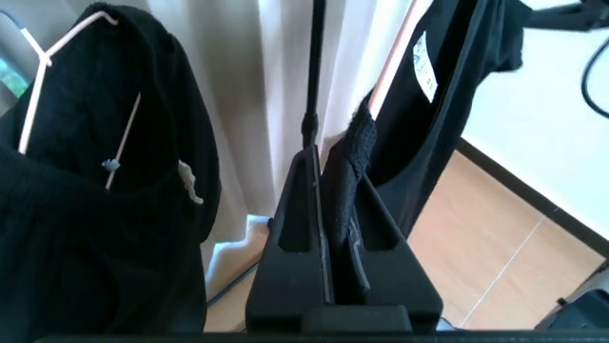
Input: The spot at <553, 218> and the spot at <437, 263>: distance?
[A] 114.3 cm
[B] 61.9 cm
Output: [B]
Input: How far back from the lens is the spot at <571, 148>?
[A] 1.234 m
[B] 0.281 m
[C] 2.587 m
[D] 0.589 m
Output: [A]
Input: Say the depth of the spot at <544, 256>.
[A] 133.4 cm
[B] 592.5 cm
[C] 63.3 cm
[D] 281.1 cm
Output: [A]
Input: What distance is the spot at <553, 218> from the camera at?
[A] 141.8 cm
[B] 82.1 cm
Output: [A]
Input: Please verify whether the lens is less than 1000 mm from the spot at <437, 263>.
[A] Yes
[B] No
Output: [B]
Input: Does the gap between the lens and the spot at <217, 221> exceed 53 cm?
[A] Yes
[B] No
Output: [A]
